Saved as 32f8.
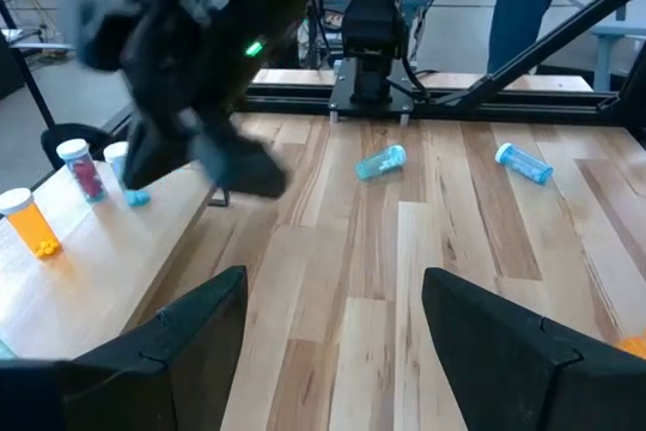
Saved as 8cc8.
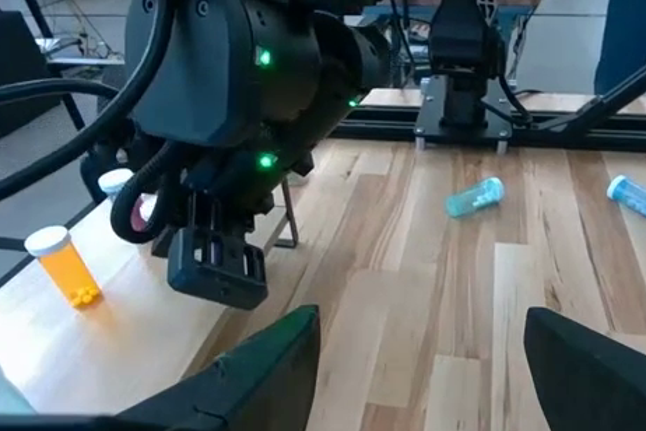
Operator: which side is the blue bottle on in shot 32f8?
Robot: right
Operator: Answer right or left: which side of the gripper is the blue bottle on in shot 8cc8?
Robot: right
